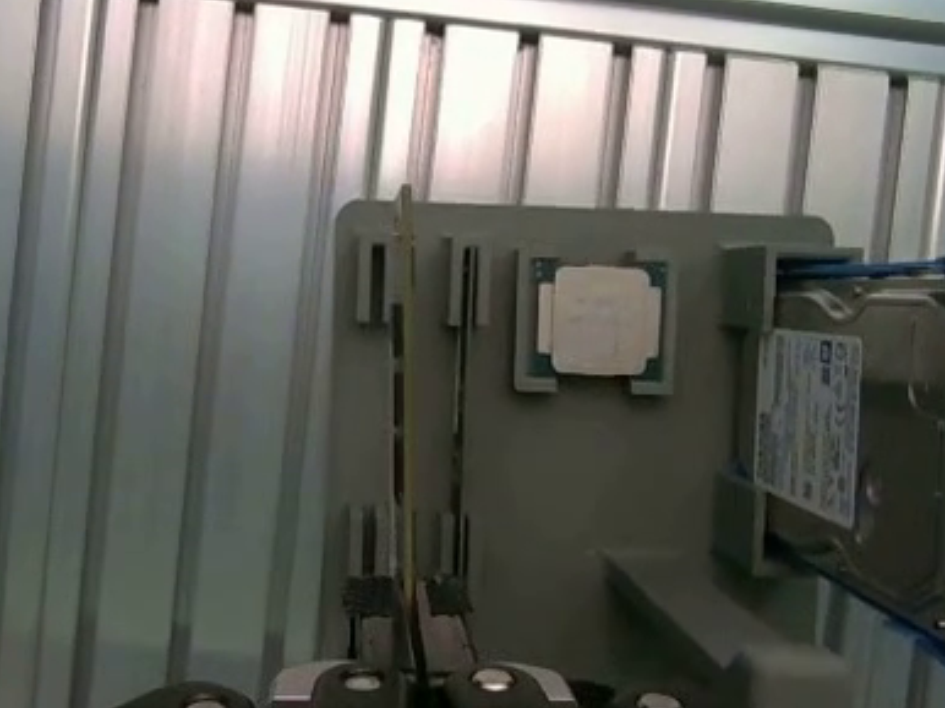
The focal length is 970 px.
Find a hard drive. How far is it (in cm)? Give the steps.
Pixel: (902, 478)
Endpoints: (899, 280), (899, 616)
Size in pixels = 616 - 280 = 336 px
True size ~ 9.9 cm
Depth = focal length * true size / size in pixels = 970 * 9.9 / 336 = 28.6 cm
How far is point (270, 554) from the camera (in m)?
0.40
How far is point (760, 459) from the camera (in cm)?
37.0
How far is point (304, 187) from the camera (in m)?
0.40
